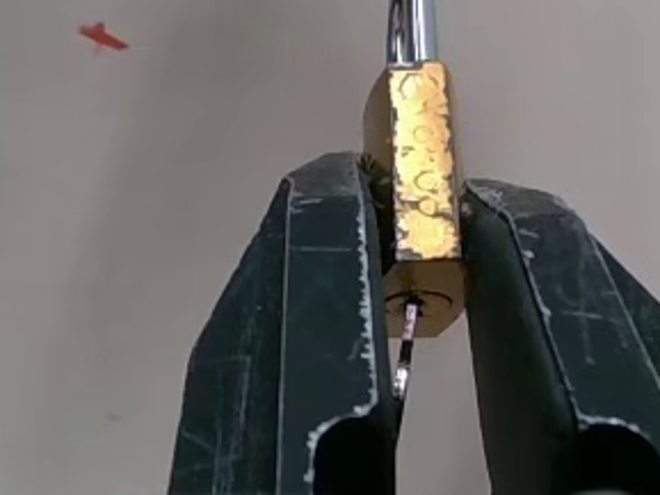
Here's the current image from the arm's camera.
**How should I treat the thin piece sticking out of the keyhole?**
Gently, without bending it.

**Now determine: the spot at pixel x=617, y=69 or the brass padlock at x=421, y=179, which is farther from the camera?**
The spot at pixel x=617, y=69

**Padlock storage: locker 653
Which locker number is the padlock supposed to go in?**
Locker 653

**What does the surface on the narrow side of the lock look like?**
It is a bright gold colour with ragged, worn edges and a row of faint circles.

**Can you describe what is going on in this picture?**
Two dark, scuffed gripper jaws are on either side of a brass padlock with a shiny metal shackle. A thin metal piece sticks out of the keyhole end, and the background is a plain greyish surface with a small red mark on it.

